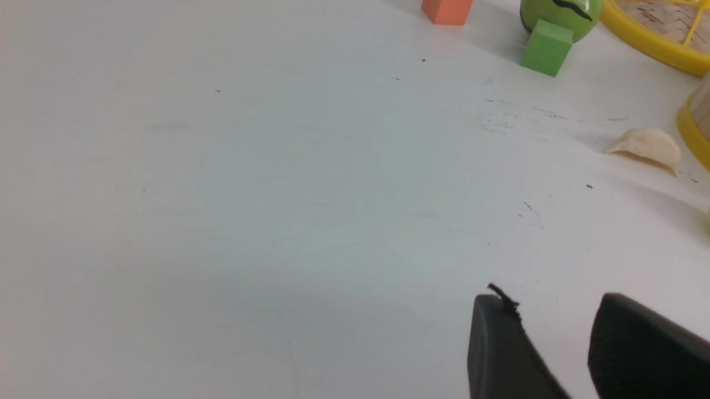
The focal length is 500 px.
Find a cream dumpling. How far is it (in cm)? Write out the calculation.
Position in the image: (647, 146)
Endpoints: (620, 137), (681, 158)
Apparent span = √((681 − 620)² + (158 − 137)²) = 65 px
Actual span ≈ 5.0 cm
Depth = focal length × actual span / apparent span = 500 × 5.0 / 65 = 38.5 cm
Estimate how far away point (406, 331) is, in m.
0.243
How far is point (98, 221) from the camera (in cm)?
25.4
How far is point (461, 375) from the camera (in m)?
0.232
